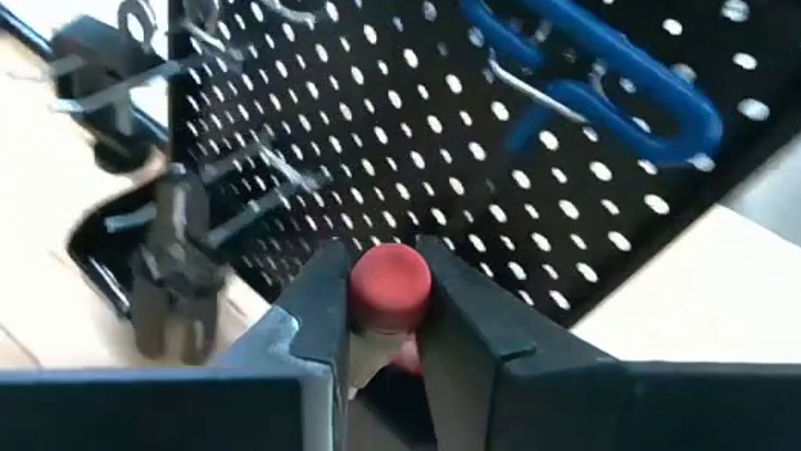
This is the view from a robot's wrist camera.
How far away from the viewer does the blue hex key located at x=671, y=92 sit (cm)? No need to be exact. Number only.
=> 15
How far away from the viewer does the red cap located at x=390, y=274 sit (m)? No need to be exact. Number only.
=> 0.08
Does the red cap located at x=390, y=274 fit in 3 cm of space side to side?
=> Yep
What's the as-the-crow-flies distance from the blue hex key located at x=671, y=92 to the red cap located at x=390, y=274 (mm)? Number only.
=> 124
